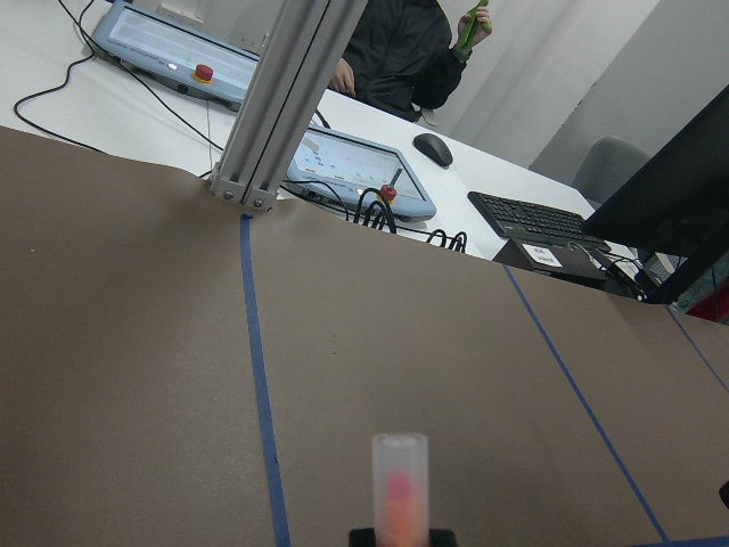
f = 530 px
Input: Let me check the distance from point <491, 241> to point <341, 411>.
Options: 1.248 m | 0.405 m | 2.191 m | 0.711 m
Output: 0.711 m
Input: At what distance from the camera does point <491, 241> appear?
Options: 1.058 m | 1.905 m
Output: 1.058 m
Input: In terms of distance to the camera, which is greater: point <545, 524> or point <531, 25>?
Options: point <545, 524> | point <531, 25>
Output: point <531, 25>
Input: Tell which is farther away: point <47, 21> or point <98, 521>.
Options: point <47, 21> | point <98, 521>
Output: point <47, 21>
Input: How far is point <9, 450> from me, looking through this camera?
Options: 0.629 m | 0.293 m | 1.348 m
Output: 0.293 m
